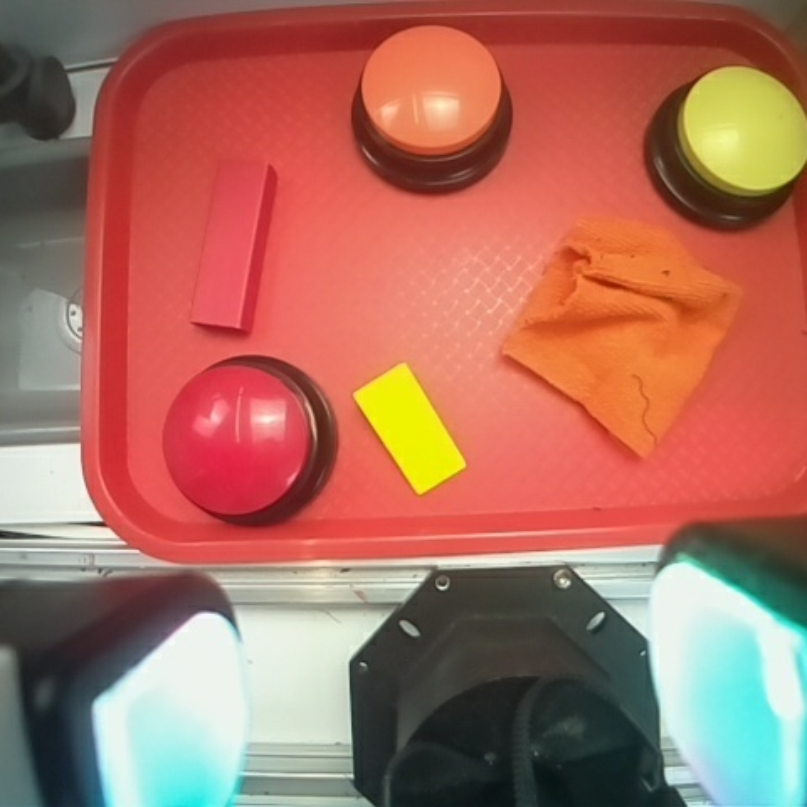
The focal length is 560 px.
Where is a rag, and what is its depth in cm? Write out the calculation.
Position in the image: (626, 328)
Opposite edges: (548, 265), (701, 380)
Size in the image = √((701 − 548)² + (380 − 265)²) = 191 px
Actual size ≈ 10.2 cm
Distance from the camera = focal length × actual size / size in the image = 560 × 10.2 / 191 = 29.9 cm
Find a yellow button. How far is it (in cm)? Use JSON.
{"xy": [728, 135], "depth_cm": 28.7}
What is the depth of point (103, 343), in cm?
30.0
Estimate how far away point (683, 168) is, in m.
0.297
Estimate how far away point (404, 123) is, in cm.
28.6
